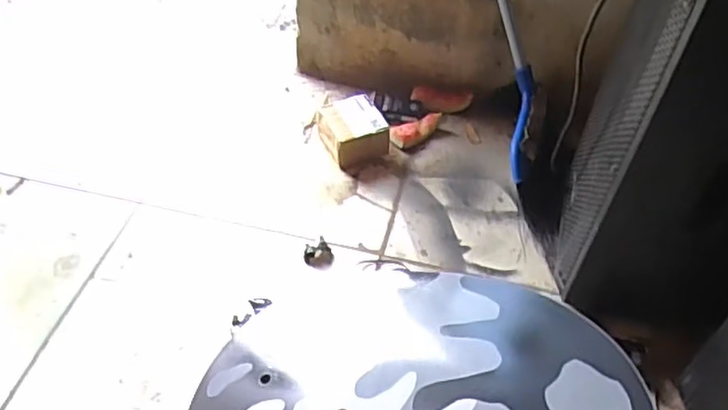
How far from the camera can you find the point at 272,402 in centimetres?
47.0

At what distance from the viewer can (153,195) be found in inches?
40.95

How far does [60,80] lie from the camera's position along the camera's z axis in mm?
1250

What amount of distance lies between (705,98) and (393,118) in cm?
59.4

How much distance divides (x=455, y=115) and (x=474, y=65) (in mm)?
96

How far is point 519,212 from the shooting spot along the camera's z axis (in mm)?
1036

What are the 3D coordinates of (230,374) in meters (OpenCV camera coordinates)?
(-0.103, 0.130, 0.496)

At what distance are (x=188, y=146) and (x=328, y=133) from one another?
0.833 ft

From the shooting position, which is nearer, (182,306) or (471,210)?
(182,306)

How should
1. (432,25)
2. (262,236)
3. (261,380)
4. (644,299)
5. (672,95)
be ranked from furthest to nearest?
(432,25) > (262,236) > (644,299) > (672,95) > (261,380)

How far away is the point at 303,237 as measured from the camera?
38.47 inches

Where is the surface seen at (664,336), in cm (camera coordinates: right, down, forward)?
(40.5, 17.7, 87.1)

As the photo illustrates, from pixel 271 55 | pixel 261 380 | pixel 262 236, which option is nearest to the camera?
pixel 261 380

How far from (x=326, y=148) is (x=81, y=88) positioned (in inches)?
20.04

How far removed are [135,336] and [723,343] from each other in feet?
2.40

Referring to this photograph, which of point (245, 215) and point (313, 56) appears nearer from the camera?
point (245, 215)

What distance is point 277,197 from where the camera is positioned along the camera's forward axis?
1.06 m

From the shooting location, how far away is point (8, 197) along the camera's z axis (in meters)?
1.03

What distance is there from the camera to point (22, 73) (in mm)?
1253

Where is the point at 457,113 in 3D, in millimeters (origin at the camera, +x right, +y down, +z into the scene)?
(174, -169, 1195)

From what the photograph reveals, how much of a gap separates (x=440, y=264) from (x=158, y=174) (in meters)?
0.49

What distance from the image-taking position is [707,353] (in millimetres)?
762

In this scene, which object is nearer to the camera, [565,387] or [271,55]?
[565,387]
